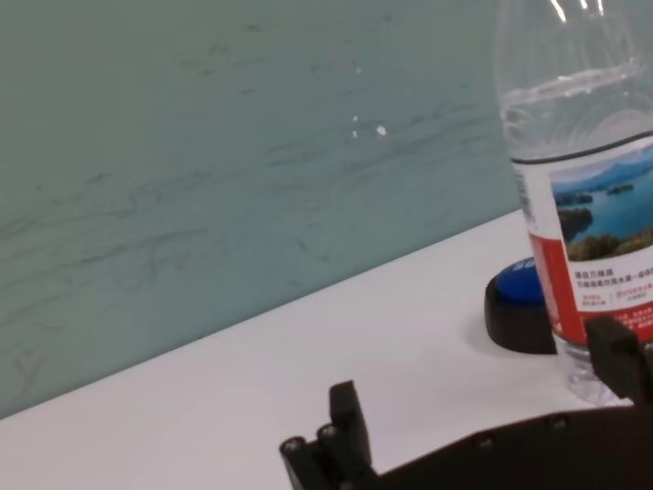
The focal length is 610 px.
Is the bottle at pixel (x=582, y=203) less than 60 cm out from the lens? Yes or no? yes
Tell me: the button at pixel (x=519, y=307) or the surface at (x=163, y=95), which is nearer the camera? The closer one is the button at pixel (x=519, y=307).
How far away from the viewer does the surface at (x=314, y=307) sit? 54.4 cm or so.
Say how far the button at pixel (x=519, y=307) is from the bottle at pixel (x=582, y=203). Somewhere around 10.9 cm.
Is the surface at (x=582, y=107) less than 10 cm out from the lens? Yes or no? no
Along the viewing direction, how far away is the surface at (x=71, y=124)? 49.1 cm or so.
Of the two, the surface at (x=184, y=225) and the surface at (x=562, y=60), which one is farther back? The surface at (x=184, y=225), I'd say.
